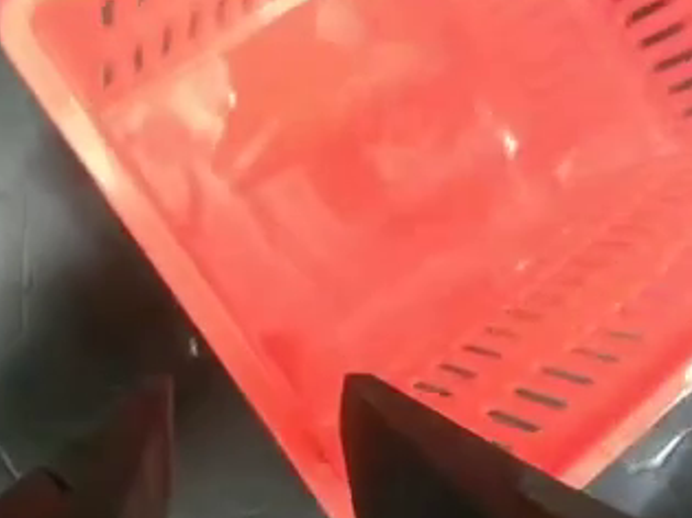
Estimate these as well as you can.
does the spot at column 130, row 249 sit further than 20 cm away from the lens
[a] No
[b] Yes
a
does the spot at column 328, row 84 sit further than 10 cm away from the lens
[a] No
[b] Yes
b
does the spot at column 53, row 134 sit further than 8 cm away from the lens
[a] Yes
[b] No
a
